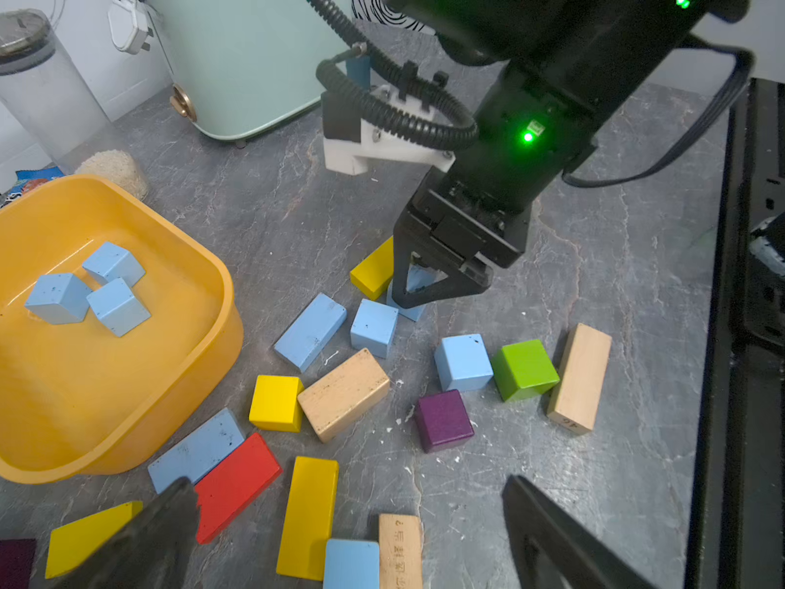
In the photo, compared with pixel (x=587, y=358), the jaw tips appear lower.
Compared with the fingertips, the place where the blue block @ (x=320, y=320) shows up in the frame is higher.
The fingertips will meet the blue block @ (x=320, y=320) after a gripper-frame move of 23 millimetres left, 51 millimetres down and 172 millimetres forward.
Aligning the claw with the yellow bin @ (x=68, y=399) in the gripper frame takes 221 millimetres left and 97 millimetres down.
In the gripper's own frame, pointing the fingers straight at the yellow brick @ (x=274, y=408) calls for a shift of 50 millimetres left and 75 millimetres down.
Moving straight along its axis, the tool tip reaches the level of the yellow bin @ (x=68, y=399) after 135 millimetres.
